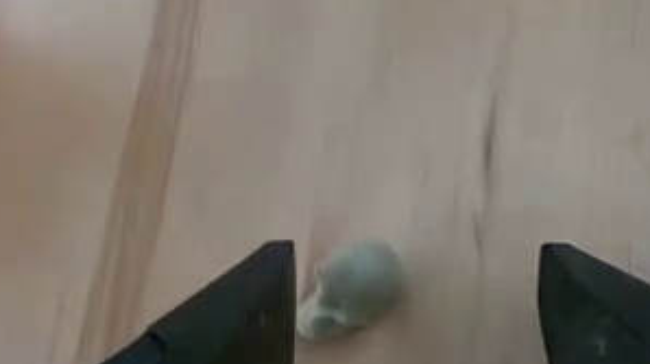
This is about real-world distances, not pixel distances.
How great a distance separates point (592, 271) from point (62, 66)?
124mm

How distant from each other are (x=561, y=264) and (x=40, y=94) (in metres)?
0.121

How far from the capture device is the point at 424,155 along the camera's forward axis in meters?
0.126

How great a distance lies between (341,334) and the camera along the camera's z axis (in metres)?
0.120

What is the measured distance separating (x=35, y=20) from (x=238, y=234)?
0.268ft

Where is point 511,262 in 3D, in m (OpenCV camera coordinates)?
(0.031, 0.013, 0.115)

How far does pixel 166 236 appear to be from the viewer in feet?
0.453

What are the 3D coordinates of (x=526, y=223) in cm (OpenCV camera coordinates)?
(3.4, 0.7, 11.6)

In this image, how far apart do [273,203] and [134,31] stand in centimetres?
5.7

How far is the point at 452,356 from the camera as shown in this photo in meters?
0.113

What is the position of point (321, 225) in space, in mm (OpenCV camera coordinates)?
(0, 8, 128)

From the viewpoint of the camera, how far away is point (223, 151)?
140mm

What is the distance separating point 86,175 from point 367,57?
2.51 inches

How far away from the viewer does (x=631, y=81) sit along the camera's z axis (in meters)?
0.118

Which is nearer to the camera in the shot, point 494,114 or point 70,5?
point 494,114

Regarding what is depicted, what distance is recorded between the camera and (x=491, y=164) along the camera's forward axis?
4.79 inches

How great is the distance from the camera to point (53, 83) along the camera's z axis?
0.162 meters

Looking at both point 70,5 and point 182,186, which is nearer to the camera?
point 182,186

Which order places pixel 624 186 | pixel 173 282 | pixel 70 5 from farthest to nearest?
1. pixel 70 5
2. pixel 173 282
3. pixel 624 186

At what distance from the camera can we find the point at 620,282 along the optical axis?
8.9cm

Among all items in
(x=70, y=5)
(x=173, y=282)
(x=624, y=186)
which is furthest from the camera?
(x=70, y=5)

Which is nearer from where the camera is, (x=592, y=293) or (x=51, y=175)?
(x=592, y=293)

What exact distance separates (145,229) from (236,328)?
0.070 metres
